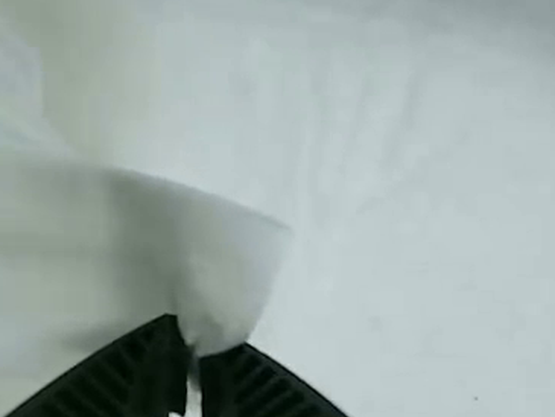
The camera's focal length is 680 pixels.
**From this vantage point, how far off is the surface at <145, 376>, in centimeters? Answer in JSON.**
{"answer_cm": 11.4}

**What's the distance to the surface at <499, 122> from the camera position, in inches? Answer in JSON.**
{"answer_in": 7.0}

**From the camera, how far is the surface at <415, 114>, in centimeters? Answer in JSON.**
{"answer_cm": 17.5}

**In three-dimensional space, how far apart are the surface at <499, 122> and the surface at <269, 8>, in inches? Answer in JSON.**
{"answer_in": 2.5}

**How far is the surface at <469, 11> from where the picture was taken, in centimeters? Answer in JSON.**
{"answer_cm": 17.0}

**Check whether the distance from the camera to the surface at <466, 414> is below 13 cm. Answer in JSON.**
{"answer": false}

